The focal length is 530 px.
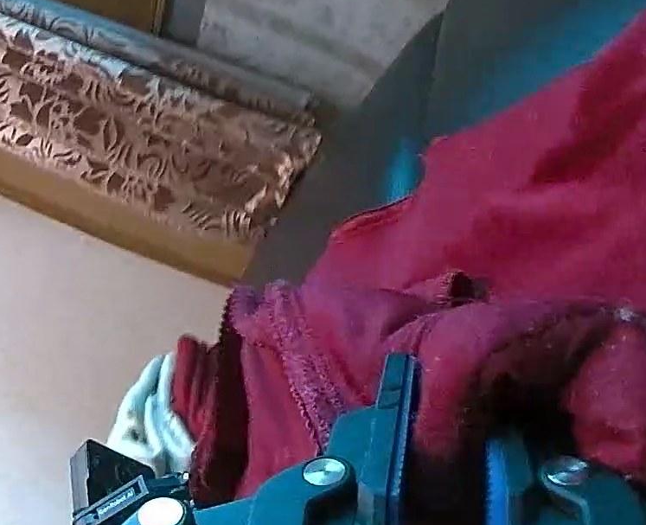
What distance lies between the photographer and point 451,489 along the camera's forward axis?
0.090m

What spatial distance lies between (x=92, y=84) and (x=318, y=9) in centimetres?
35.9

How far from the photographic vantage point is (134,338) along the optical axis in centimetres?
193.7

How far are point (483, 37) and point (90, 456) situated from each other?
438 mm

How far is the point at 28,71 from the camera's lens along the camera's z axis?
72.9 cm

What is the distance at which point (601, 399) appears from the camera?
8.2cm

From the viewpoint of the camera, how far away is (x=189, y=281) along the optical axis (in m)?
2.069

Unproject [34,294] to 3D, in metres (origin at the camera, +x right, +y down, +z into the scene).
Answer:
(-1.114, 0.136, 1.830)

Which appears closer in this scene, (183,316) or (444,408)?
(444,408)

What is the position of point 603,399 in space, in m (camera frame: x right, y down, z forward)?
(0.048, 0.025, 0.082)

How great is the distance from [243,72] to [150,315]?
1.398m

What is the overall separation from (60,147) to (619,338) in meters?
0.986

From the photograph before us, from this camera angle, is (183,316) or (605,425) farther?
(183,316)

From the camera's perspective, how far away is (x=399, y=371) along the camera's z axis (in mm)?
107

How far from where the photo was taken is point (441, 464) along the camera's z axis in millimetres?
90

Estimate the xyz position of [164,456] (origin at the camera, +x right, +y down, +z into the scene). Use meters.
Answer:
(-0.177, 0.206, 0.535)

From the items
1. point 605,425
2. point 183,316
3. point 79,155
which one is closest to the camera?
point 605,425

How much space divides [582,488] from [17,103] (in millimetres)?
980

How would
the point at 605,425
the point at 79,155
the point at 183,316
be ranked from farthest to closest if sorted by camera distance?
the point at 183,316, the point at 79,155, the point at 605,425

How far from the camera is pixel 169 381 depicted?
65.2 centimetres

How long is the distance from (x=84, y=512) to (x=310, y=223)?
15.01 inches

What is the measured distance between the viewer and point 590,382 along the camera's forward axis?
0.086m

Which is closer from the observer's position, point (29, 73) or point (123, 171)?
point (29, 73)
